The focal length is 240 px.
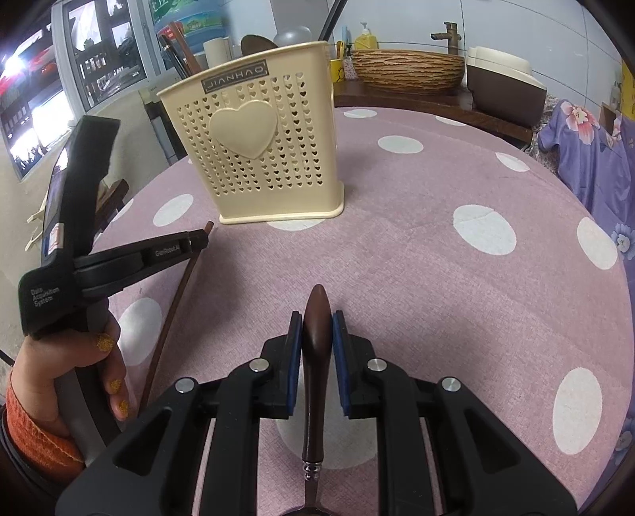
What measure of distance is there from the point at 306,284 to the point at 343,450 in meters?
0.119

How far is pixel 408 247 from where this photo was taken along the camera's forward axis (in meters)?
0.191

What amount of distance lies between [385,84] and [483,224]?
1.996 feet

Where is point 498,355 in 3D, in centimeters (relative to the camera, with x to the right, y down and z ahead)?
(12.0, 6.4, 11.8)

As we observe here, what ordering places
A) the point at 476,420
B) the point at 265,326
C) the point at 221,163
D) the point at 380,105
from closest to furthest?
the point at 476,420 < the point at 265,326 < the point at 221,163 < the point at 380,105

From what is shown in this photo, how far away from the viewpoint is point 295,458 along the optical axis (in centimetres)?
10.2

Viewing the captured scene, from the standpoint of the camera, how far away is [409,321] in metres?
0.149

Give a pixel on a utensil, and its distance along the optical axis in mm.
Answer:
(316,337), 108 mm

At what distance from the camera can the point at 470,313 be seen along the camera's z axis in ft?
0.467

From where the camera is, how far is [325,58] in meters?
0.125

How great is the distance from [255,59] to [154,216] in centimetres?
27.8

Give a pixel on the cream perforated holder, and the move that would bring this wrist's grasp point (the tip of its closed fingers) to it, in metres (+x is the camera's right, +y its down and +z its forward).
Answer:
[262, 147], offset (-0.045, -0.125, 0.050)

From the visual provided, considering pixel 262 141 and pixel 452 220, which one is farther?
pixel 452 220

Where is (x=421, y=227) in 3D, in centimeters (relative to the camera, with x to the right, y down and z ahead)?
(9.4, -2.6, 20.3)

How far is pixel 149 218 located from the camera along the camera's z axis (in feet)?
0.996

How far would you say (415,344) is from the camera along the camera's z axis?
13.8 centimetres

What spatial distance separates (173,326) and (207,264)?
6.8 cm

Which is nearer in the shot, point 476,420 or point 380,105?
point 476,420

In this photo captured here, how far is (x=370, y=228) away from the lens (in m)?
0.211
